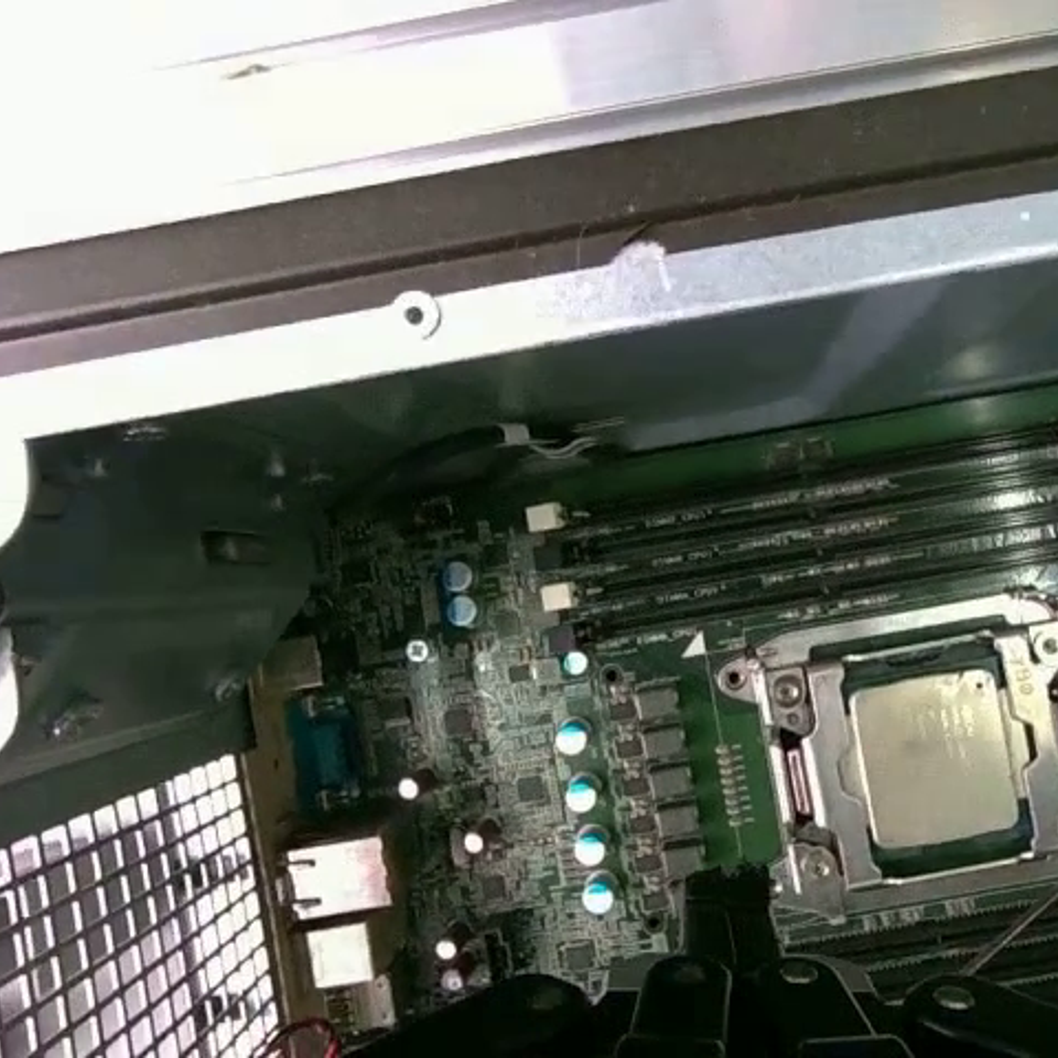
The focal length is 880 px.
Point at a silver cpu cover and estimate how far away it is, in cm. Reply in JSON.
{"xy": [818, 772], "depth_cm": 22.5}
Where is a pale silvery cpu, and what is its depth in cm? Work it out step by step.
Position in the image: (940, 757)
Edge pixels: (844, 772), (1029, 745)
Apparent size = √((1029 − 844)² + (772 − 745)²) = 187 px
Actual size ≈ 4.9 cm
Depth = focal length × actual size / apparent size = 880 × 4.9 / 187 = 23.1 cm
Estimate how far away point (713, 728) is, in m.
0.23
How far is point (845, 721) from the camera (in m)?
0.23
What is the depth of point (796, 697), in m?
0.23
